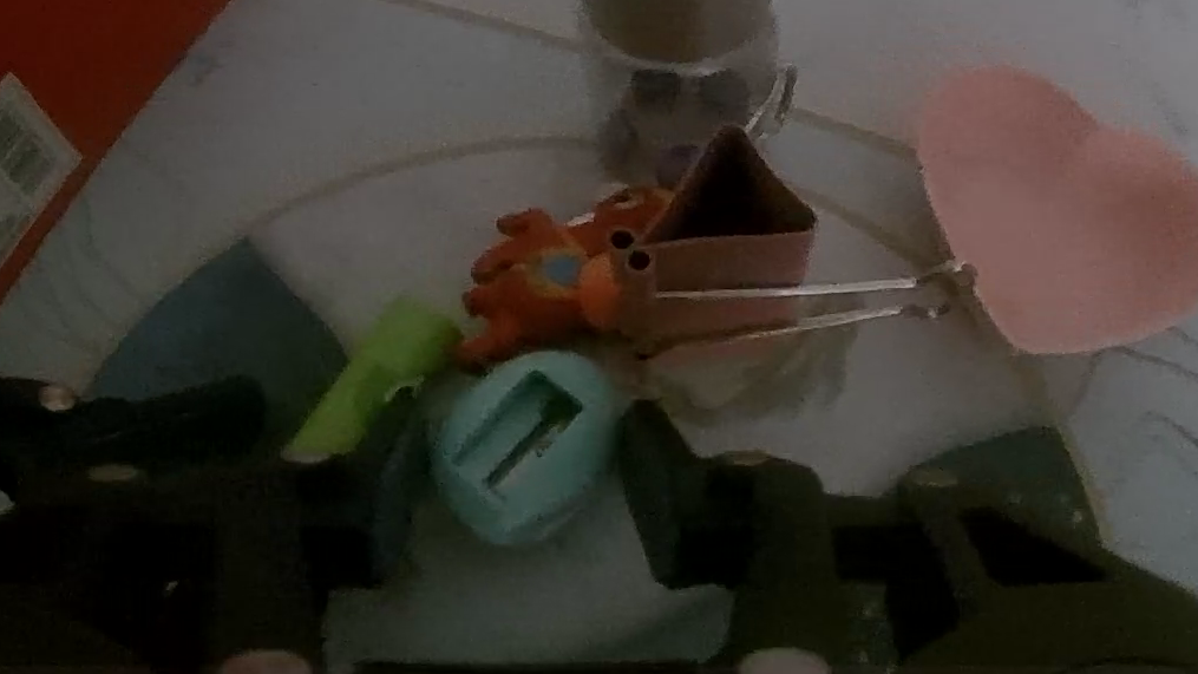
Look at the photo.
<question>Which of these is tinier in real life, the pink heart dish @ (1087,233) or the teal sharpener?</question>
<answer>The teal sharpener.</answer>
<question>So in this shot, is the teal sharpener right or left of the pink heart dish @ (1087,233)?</question>
<answer>Left.</answer>
<question>Image-space vertical direction needed to move the teal sharpener onto the pink heart dish @ (1087,233): up or down?</question>
<answer>Up.</answer>
